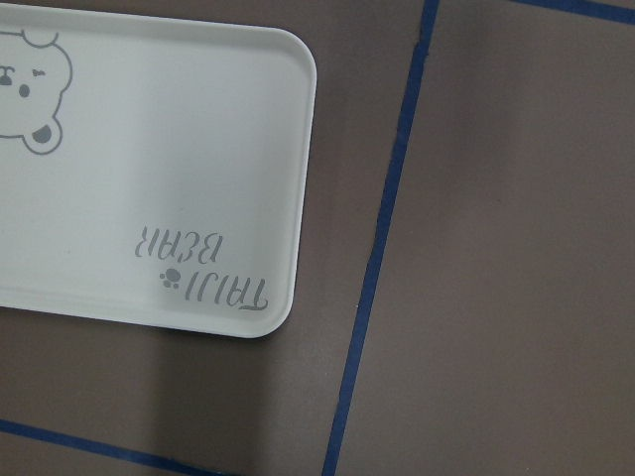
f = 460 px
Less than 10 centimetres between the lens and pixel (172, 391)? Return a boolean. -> false
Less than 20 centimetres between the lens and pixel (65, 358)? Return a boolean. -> false
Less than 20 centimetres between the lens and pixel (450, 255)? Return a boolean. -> false
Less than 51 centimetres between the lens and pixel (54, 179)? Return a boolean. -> true
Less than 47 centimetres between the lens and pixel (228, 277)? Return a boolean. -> true
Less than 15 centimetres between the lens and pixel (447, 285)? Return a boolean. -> false
